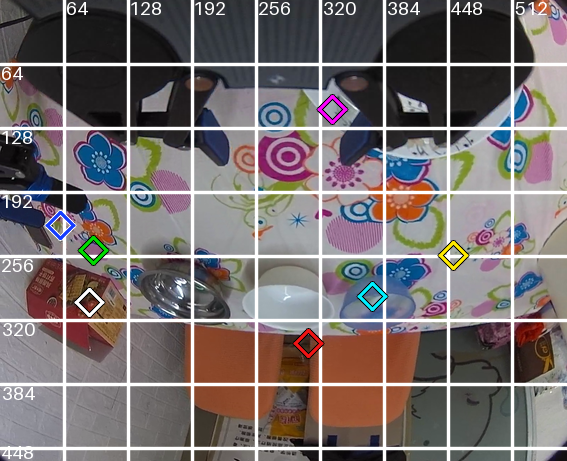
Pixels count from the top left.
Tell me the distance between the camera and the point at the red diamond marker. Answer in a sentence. The point at the red diamond marker lies at roughly 1030 millimeters from the camera.
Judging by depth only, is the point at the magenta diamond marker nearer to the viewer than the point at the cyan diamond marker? Yes
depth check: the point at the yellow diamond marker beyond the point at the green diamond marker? No
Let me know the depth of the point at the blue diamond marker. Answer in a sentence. Looking through the camera, the point at the blue diamond marker is about 364 millimeters away.
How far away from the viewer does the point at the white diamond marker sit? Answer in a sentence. From where the picture was taken, the point at the white diamond marker is about 404 millimeters away.
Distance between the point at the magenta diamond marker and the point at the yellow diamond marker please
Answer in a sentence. The point at the magenta diamond marker and the point at the yellow diamond marker sit about 248 millimeters from each other.
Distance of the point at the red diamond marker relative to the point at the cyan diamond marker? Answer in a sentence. The segment joining the point at the cyan diamond marker and the point at the red diamond marker has a length of 785 millimeters.
